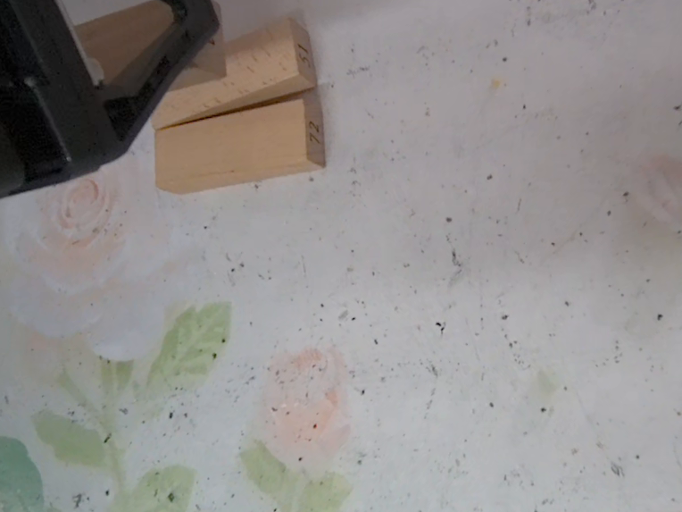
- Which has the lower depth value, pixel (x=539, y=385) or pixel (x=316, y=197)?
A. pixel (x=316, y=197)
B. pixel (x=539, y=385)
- B
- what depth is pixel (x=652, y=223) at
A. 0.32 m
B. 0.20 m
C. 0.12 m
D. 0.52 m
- B
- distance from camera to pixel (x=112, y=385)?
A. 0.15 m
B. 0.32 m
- B
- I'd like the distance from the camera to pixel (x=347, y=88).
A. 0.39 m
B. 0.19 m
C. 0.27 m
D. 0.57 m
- C
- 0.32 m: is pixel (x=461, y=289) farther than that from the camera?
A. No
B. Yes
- A
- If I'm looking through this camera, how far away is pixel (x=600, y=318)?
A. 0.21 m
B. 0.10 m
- A
